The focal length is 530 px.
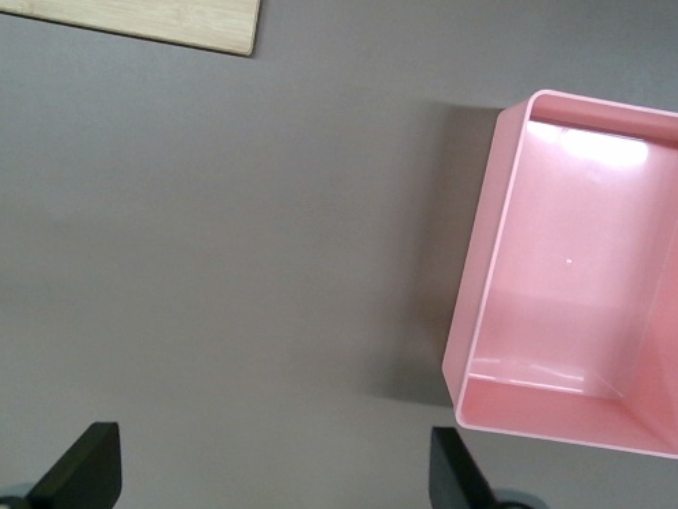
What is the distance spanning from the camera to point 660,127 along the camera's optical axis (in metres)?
0.517

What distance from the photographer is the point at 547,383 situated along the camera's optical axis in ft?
2.048

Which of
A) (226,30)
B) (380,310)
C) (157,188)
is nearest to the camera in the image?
(226,30)

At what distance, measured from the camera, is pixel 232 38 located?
51.9 centimetres

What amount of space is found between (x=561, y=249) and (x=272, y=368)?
0.350 m

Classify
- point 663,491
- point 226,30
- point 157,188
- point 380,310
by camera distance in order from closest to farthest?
1. point 226,30
2. point 157,188
3. point 380,310
4. point 663,491

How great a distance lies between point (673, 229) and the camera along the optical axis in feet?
1.949

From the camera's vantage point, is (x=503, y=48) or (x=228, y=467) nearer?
(x=503, y=48)

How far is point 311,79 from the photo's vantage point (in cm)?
53.9

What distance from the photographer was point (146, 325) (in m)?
0.585

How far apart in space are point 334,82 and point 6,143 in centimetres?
35.2

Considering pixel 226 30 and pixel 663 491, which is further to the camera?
pixel 663 491

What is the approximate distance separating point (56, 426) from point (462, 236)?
518 mm

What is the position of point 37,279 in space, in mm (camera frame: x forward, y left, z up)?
(567, 335, -28)

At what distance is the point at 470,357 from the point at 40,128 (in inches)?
19.53

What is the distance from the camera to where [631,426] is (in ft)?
1.900

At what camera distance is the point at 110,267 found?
22.40 inches

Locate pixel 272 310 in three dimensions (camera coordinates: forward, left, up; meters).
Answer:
(0.590, 0.074, -0.063)

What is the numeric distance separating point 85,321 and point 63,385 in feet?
0.277

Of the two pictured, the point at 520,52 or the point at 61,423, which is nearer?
the point at 520,52

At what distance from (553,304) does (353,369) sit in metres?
0.238

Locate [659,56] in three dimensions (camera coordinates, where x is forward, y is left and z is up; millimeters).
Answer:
(553, -332, 206)

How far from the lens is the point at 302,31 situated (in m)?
0.529
